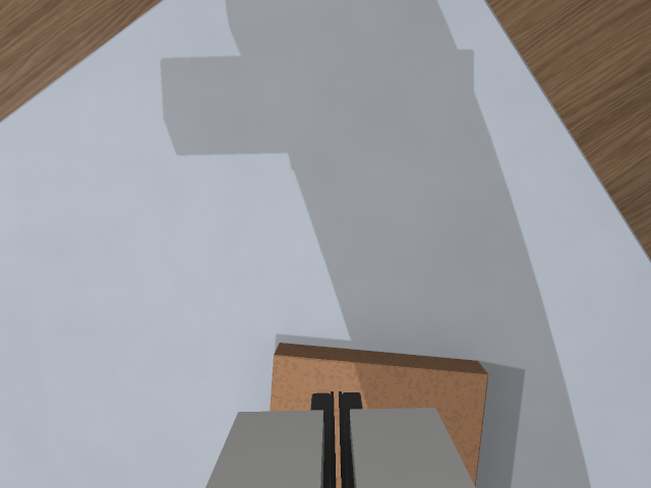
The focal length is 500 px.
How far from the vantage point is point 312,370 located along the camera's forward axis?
308 mm

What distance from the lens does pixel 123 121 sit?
326 millimetres

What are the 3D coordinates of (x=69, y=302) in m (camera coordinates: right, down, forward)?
(-0.175, 0.040, 0.339)

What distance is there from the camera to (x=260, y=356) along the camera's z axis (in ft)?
1.10

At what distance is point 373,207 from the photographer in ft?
1.06

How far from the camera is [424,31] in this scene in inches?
12.26

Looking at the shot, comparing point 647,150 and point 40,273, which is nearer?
point 40,273

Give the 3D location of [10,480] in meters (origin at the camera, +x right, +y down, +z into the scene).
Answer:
(-0.225, 0.169, 0.354)

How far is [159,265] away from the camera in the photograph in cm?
33.4

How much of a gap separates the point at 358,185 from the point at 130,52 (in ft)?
0.56

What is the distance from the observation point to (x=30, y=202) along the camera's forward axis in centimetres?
33.4

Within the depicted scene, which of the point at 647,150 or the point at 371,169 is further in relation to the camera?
the point at 647,150

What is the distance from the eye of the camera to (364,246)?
0.33 metres

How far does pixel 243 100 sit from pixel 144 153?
0.07 metres

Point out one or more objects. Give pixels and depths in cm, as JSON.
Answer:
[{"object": "box", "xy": [386, 388], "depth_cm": 30.7}]

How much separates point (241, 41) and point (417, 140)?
0.13 meters

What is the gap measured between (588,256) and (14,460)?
0.42 m
